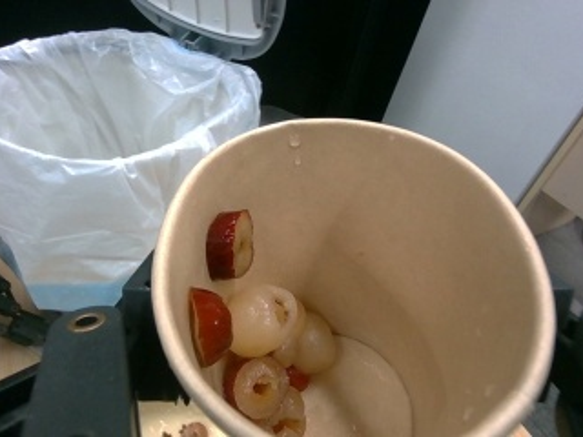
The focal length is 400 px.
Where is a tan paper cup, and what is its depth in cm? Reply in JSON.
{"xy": [396, 241], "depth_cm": 12.1}
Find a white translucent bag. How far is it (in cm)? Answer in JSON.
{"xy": [77, 119], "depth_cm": 39.0}
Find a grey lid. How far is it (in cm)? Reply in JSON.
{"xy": [223, 28], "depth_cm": 35.3}
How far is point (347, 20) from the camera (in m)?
1.499
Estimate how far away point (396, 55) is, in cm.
142.8
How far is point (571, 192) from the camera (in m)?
1.271
